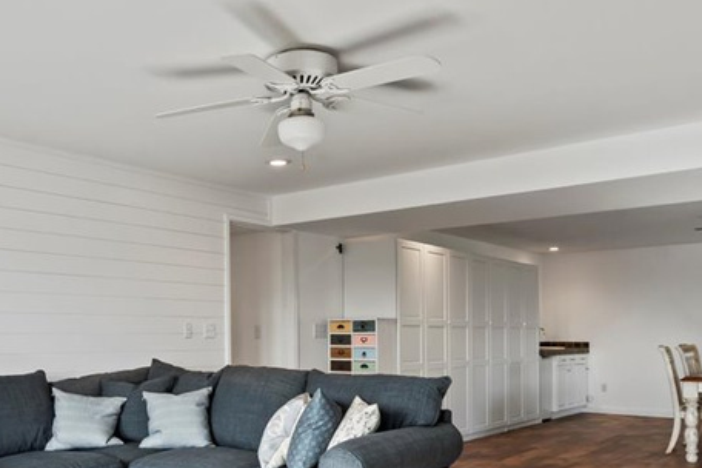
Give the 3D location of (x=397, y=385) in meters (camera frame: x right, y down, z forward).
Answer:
(0.22, 0.76, 3.60)

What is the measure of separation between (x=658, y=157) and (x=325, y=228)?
2.68 m

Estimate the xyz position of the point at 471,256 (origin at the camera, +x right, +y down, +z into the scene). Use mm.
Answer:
(1239, 281, 8057)

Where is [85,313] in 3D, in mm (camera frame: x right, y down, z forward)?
(-1770, 524, 4642)

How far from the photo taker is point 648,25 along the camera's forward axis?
311cm

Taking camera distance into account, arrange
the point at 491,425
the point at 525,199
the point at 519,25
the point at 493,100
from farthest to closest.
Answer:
the point at 491,425
the point at 525,199
the point at 493,100
the point at 519,25

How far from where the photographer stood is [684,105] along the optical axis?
4.14 meters

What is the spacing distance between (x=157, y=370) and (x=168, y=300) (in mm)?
837

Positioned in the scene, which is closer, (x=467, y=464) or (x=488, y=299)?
(x=467, y=464)

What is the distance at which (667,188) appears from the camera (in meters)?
5.00

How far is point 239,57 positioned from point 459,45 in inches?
39.3

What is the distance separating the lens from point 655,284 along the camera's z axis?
9.84 metres

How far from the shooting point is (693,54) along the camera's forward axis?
3.43 metres

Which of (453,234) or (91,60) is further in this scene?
(453,234)

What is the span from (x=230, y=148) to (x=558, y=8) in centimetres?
230

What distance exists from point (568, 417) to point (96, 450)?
717 cm

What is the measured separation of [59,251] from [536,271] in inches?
251

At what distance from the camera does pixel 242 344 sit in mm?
6523

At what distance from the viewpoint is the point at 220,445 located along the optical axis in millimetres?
3955

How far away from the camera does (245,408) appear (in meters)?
3.98

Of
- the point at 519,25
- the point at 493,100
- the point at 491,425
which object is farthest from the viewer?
the point at 491,425

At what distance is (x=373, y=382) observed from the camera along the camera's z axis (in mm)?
3661
